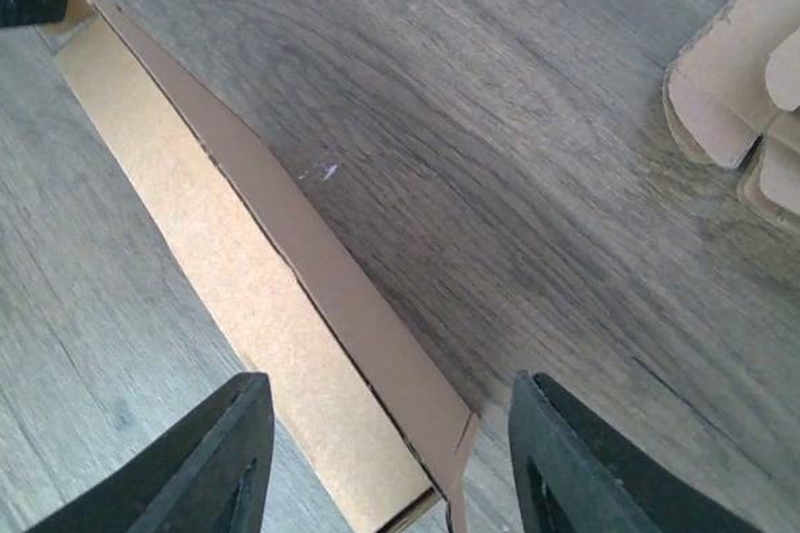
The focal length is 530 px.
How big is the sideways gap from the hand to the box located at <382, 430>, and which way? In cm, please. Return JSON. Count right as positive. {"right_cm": -0.2}
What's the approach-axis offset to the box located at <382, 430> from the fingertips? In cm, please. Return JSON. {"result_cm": 3.0}
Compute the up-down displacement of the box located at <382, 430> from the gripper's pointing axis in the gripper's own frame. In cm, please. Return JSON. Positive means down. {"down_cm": 3.9}
